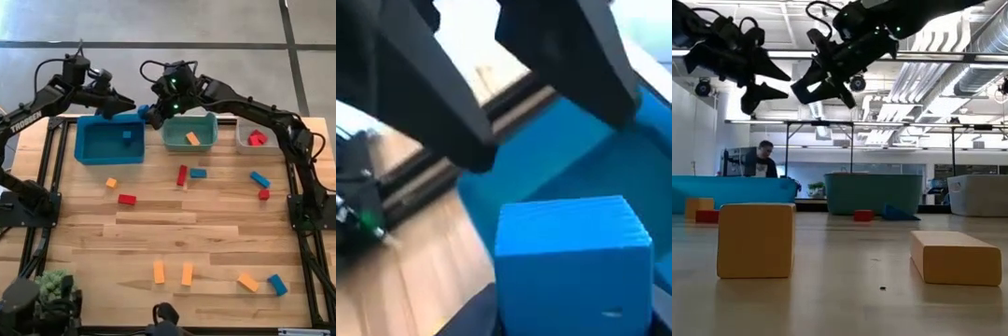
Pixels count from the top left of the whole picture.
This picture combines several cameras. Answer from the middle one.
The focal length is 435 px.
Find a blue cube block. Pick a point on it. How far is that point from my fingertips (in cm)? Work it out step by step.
Where the fingertips would meet: pixel (565, 302), depth ≈ 10.9 cm
Blue cube block: pixel (572, 291), depth ≈ 8.2 cm
Ahead = object depth − fingertip depth = 8.2 − 10.9 = -2.7 cm
Right of the fingertips ≈ -0.1 cm
Down from the fingertips ≈ -0.7 cm
Distance = √(ahead² + right² + down²) = √((-2.7)² + (-0.1)² + (-0.7)²) = 2.8 cm
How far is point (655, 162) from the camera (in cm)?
40.1
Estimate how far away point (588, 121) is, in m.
0.414
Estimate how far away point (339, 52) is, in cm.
10.3
